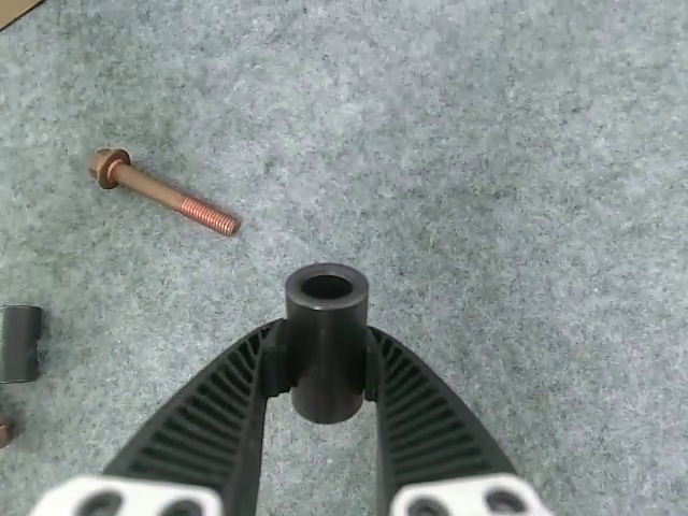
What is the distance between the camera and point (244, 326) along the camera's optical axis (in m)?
0.225

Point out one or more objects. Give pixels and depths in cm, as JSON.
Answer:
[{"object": "copper bolt", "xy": [161, 195], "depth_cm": 22.9}, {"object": "black sleeve", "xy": [326, 324], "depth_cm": 11.1}]

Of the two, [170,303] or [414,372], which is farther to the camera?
[170,303]

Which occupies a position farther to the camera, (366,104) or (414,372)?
(366,104)

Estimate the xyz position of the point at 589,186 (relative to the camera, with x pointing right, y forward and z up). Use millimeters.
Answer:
(108, 224, 33)

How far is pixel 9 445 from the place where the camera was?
0.732ft

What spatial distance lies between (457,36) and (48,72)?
0.704ft

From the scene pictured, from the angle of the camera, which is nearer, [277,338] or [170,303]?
[277,338]

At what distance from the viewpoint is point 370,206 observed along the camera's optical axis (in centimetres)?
23.0

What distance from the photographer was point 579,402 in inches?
8.18

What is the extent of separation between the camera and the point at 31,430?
8.80 inches

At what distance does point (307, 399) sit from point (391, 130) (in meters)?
0.152

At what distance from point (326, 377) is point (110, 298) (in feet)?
0.518

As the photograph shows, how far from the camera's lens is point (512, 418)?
0.209 metres

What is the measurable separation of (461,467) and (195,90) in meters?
0.227

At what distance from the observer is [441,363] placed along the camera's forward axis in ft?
0.706

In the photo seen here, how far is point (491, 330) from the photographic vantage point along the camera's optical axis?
0.709ft

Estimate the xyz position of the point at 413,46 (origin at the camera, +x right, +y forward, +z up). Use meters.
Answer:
(0.030, 0.243, 0.106)
